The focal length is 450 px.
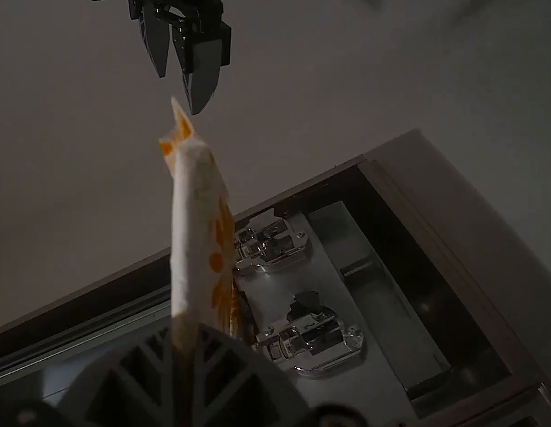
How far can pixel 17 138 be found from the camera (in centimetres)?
64.0

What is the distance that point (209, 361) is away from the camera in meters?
0.105

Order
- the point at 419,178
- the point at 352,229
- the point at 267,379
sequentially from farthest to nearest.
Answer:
1. the point at 419,178
2. the point at 352,229
3. the point at 267,379

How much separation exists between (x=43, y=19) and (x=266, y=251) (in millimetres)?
445

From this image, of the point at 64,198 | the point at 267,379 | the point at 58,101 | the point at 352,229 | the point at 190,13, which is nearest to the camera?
the point at 267,379

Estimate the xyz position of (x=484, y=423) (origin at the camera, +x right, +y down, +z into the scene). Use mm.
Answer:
(166, 161, 346)

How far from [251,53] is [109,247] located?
381 mm

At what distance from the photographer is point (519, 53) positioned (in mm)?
644

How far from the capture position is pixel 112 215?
67.5cm

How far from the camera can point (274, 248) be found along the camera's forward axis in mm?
488

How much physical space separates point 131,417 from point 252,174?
0.565 meters

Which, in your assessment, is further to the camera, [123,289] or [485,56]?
[485,56]

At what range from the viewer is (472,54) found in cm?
66.8

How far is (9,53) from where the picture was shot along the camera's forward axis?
560mm

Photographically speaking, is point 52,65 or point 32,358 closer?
point 32,358

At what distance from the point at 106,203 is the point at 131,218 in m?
0.077

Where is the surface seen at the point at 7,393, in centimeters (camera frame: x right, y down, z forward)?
(-34.6, 24.2, 51.6)

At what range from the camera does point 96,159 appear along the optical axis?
2.330 ft

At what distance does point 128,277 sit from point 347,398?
283 millimetres

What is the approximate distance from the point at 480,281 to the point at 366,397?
0.173 m

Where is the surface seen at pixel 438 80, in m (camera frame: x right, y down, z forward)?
(0.237, -0.188, 0.654)

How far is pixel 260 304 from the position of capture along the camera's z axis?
46.1 centimetres
